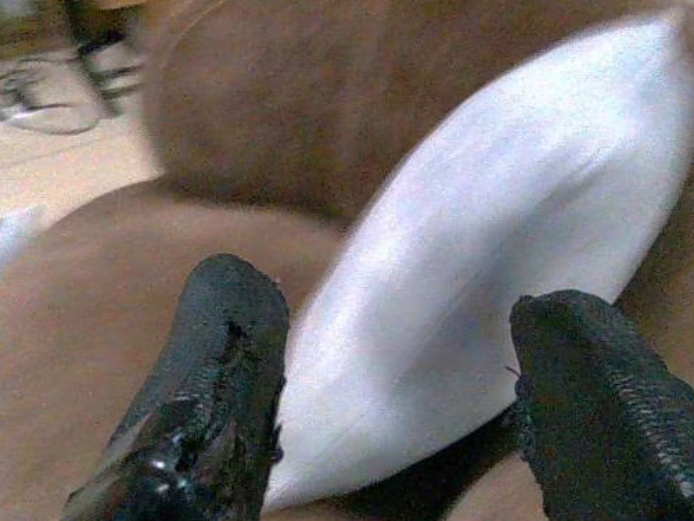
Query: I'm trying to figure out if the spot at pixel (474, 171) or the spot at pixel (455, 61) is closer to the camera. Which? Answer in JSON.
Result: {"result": "spot at pixel (474, 171)"}
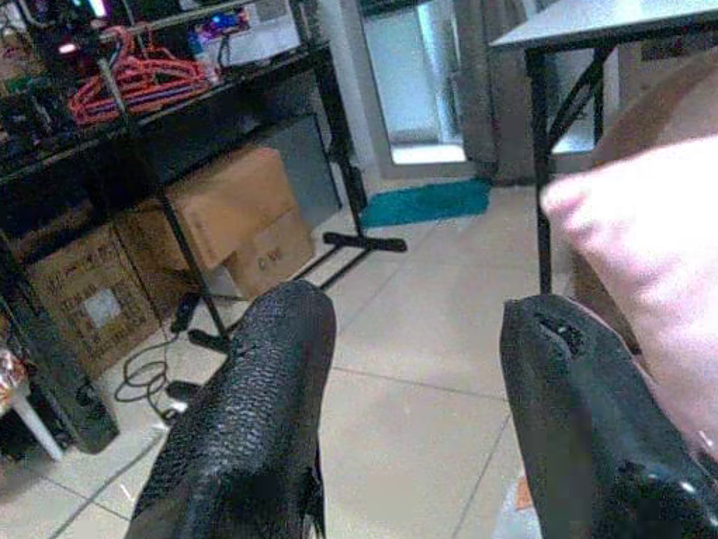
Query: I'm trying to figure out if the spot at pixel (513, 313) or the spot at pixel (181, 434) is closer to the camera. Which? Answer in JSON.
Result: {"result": "spot at pixel (181, 434)"}
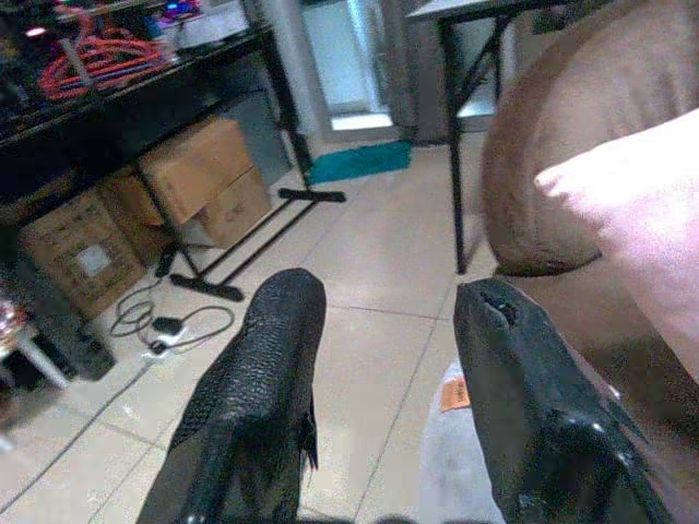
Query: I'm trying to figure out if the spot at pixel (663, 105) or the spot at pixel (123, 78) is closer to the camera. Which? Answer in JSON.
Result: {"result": "spot at pixel (663, 105)"}
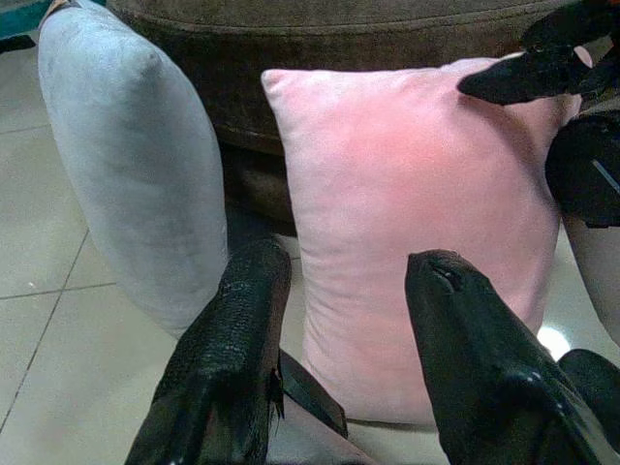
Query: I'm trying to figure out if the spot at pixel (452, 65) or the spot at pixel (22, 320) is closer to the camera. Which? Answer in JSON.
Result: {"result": "spot at pixel (452, 65)"}
